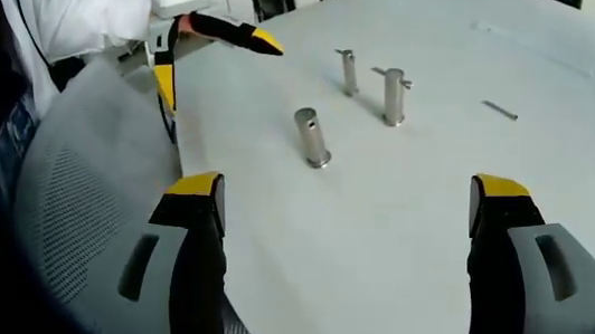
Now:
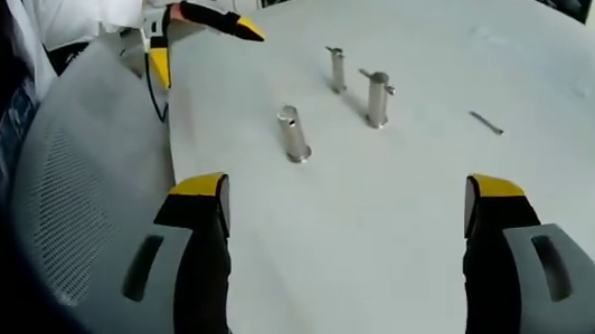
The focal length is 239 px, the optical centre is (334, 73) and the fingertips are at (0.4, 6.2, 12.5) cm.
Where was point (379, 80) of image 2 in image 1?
[394, 77]
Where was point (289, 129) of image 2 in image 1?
[308, 132]
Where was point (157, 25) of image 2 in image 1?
[162, 39]
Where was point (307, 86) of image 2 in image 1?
[318, 91]
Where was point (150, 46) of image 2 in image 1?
[154, 63]
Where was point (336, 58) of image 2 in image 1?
[347, 60]
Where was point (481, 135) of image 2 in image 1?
[495, 122]
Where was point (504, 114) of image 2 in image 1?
[516, 99]
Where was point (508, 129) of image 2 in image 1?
[520, 114]
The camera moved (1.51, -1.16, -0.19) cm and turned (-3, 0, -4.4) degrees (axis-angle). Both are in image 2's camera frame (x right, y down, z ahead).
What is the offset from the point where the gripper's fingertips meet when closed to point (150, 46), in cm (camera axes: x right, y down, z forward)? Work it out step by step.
In image 1: (154, 63)
Lens distortion: too large to triangulate
Depth ≈ 20.1 cm
Right of the camera ≈ -20.0 cm
Down from the camera ≈ -3.0 cm
From the fingertips = (right, down, depth) - fingertips = (-20.0, -3.0, 20.1) - (0.4, 6.2, 12.5) = (-20.4, -9.2, 7.6) cm
Between the fingers? no
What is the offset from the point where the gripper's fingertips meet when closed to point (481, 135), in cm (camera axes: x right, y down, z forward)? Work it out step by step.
In image 1: (495, 122)
Lens distortion: too large to triangulate
Depth ≈ 23.4 cm
Right of the camera ≈ 17.1 cm
Down from the camera ≈ 7.2 cm
From the fingertips = (right, down, depth) - fingertips = (17.1, 7.2, 23.4) - (0.4, 6.2, 12.5) = (16.7, 1.0, 10.9) cm
Between the fingers? no
